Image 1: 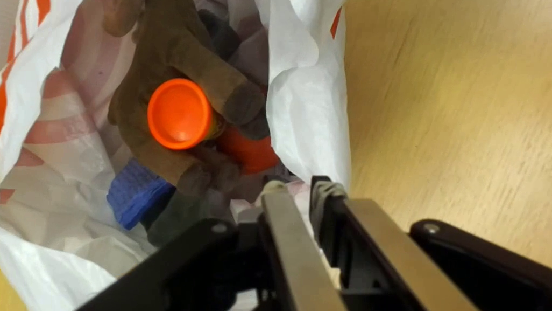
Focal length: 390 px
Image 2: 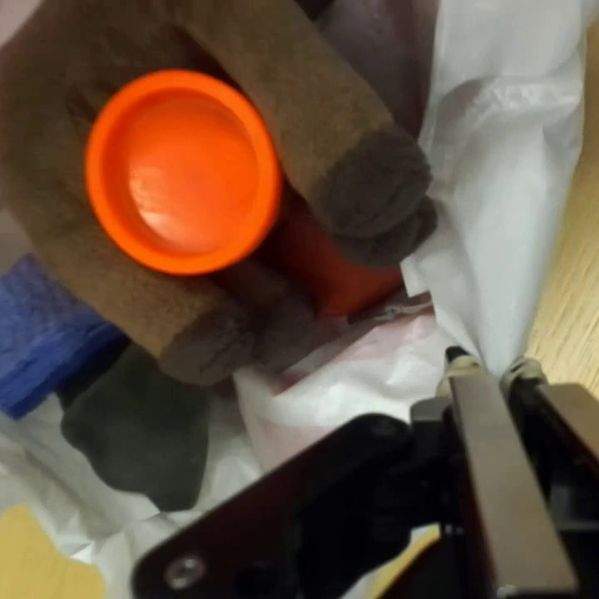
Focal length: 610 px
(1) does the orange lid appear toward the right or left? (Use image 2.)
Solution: left
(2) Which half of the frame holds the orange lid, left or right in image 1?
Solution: left
